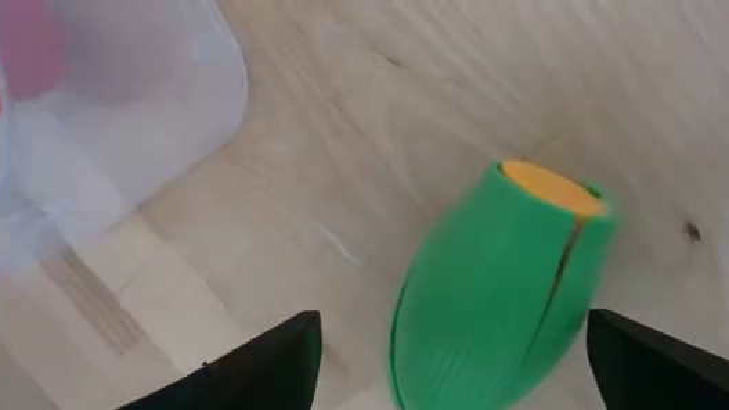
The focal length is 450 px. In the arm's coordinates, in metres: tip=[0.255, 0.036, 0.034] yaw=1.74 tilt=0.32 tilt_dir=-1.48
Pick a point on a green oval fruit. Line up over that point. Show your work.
Green oval fruit: at (498, 299)
Where the gripper would land: (455, 322)
Offset right in the image ~ 0.009 m
Offset up in the image ~ 0.008 m
Image right, in the arm's axes = (cos(yaw), sin(yaw)) = (cos(1.74), sin(1.74)) = (-0.168, 0.986)
Image up, in the arm's axes = (-sin(yaw), cos(yaw)) = (-0.986, -0.168)
Move = offset right * image right + offset up * image up = 0.009 * (-0.168, 0.986) + 0.008 * (-0.986, -0.168) = (-0.009, 0.008) m
Target = tip + move = (0.255, 0.036) + (-0.009, 0.008) = (0.246, 0.044) m
Distance to move = sqrt((-0.009)**2 + 0.008**2) = 0.012 m
Lined up already (within 0.02 m)? 0.012 < 0.02, so yes
